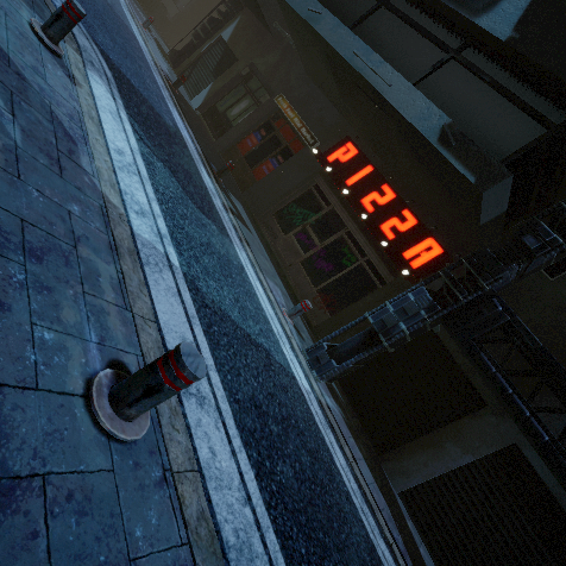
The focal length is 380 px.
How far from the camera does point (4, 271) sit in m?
1.99

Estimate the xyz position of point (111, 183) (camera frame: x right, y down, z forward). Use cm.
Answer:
(-183, -105, 396)

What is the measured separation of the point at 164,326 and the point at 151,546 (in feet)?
6.05

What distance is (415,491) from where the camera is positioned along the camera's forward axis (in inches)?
313

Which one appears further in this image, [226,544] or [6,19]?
[6,19]

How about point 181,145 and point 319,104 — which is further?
point 319,104

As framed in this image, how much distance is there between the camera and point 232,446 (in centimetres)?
313

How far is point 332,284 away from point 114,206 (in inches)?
306

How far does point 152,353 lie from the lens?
2807 mm

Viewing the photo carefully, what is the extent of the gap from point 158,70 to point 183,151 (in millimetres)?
6439

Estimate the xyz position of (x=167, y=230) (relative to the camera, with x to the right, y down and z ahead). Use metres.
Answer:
(-1.48, -0.66, 4.76)

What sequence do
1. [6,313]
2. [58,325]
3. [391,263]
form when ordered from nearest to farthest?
1. [6,313]
2. [58,325]
3. [391,263]

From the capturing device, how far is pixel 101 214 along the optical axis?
11.2 ft

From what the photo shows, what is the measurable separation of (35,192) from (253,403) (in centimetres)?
285

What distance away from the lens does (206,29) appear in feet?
57.9

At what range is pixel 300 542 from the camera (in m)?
3.22

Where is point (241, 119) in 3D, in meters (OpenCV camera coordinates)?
(-1.64, -6.18, 14.92)

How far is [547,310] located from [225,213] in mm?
7173

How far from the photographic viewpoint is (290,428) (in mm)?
4652

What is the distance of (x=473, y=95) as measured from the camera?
784cm

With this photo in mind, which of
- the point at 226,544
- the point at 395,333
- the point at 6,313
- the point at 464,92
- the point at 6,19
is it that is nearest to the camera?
the point at 6,313

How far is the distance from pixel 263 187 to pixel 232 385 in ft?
32.1
